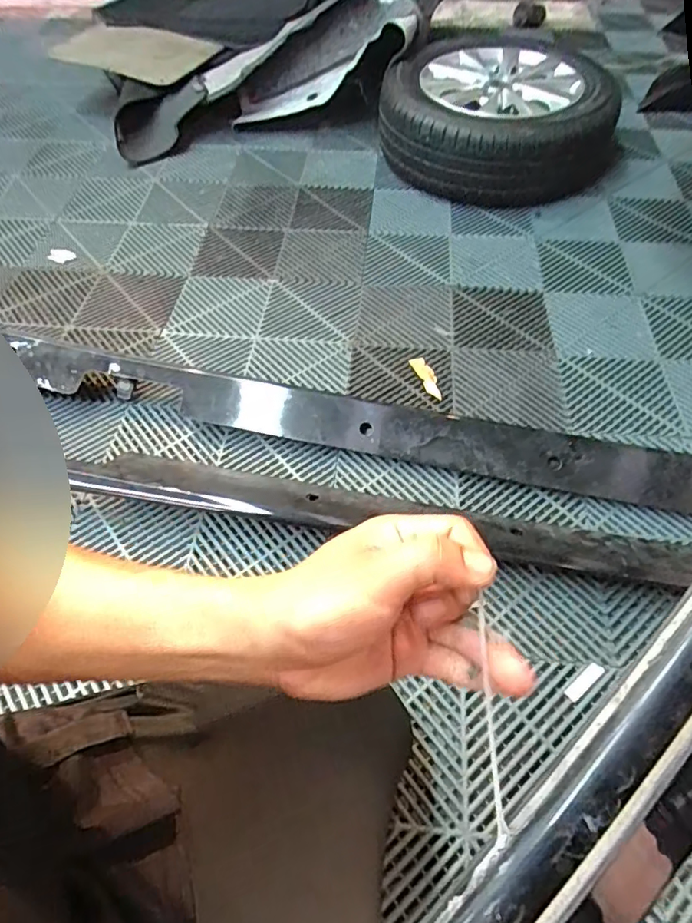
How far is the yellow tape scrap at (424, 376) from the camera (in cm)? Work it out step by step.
Edges: (415, 357), (441, 400)
Actual size ≈ 9.4 cm
Size in pixels = √((441 − 415)² + (400 − 357)²) = 50 px
Focal length ≈ 530 px
Depth = focal length × actual size ÷ size in pixels = 530 × 9.4 ÷ 50 = 99.6 cm
